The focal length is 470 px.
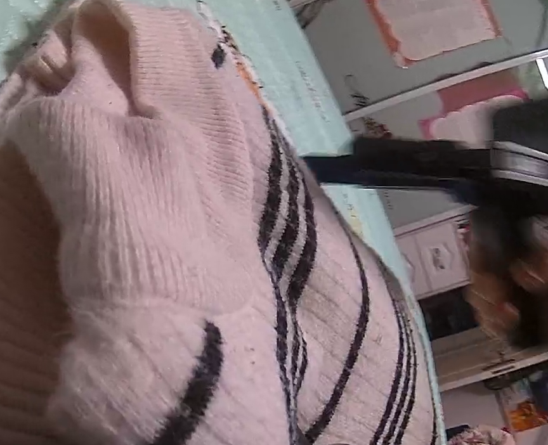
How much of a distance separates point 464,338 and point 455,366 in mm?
582

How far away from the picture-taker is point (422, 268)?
8.769 ft

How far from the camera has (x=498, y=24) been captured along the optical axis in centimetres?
224.2

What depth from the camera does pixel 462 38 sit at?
230.8 centimetres

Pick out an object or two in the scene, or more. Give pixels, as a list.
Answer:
- pale pink knit sweater (135, 292)

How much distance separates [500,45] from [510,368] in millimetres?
1909

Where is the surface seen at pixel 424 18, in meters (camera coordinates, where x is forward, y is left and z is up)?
(2.317, -0.818, 1.133)

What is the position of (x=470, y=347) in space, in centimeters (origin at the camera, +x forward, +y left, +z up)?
(317.1, -145.8, -85.0)

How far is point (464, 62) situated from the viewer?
92.06 inches

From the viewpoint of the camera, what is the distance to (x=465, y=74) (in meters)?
2.35

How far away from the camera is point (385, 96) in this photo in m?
2.47

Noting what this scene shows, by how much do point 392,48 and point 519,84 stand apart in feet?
2.38

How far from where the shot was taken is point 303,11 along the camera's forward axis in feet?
7.91

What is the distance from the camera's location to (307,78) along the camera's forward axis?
3.353 feet
